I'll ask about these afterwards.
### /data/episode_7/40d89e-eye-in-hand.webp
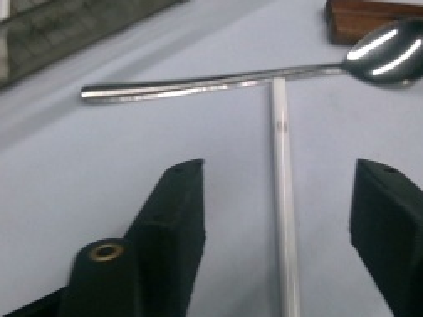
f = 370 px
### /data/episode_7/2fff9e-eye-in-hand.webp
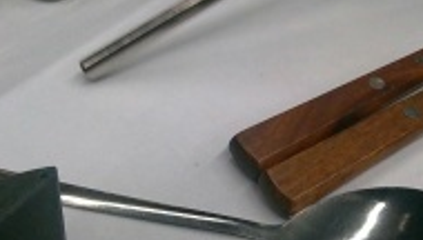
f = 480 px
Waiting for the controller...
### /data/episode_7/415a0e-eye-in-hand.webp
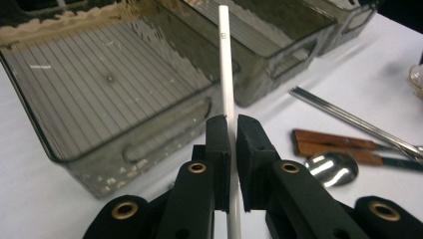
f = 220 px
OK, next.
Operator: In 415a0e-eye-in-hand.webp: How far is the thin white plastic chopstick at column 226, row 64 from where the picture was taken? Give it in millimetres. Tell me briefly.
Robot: The thin white plastic chopstick at column 226, row 64 sits about 133 mm away.
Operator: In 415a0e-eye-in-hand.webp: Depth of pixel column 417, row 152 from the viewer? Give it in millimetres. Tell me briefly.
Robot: About 251 mm from the camera.
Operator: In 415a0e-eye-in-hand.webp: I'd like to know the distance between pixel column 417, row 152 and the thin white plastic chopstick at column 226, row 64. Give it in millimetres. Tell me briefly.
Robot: The distance is about 270 mm.
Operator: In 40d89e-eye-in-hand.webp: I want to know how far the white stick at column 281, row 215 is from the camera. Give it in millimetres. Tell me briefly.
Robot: Close to 146 mm.
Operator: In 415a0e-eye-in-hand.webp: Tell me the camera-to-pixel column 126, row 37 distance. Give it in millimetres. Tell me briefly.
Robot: It's 312 mm away.
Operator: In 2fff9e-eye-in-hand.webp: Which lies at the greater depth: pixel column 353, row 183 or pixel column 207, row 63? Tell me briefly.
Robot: Pixel column 207, row 63.
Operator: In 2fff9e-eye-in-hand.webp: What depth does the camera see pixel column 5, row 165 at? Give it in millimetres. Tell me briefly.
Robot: That's 160 mm.
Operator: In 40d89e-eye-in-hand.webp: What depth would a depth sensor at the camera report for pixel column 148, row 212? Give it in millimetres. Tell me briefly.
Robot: Its depth is about 76 mm.
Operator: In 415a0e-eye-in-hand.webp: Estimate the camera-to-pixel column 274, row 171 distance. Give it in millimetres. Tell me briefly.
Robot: The camera is 69 mm from pixel column 274, row 171.
